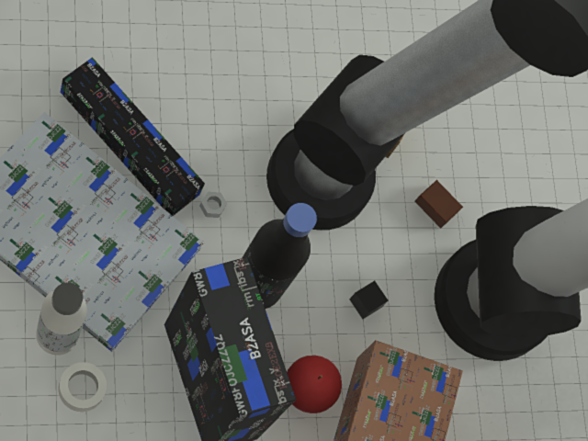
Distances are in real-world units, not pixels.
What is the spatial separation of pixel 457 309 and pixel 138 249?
1.187 ft

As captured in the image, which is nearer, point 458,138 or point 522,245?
point 522,245

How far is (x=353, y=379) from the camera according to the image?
1715 millimetres

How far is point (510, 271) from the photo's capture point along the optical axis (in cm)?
163.9

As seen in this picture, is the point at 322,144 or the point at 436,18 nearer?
the point at 322,144

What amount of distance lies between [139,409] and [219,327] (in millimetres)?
212

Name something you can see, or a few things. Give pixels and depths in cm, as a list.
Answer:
- nut [216,197]: 175.7 cm
- bottle [281,252]: 158.0 cm

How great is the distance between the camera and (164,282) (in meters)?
1.702

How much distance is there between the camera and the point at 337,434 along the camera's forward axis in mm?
1692

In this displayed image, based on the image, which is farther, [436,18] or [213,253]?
[436,18]

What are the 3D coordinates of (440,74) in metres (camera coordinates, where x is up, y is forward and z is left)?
(0.130, 1.391, -0.131)

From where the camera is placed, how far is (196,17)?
1.834 meters

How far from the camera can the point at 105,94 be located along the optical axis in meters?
1.735

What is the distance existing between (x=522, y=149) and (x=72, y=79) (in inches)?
21.38

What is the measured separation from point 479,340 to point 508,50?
0.527 meters

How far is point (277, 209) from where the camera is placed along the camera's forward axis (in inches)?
70.00

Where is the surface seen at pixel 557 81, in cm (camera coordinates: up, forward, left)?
(17.1, 191.1, -32.3)

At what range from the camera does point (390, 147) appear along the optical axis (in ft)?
5.312
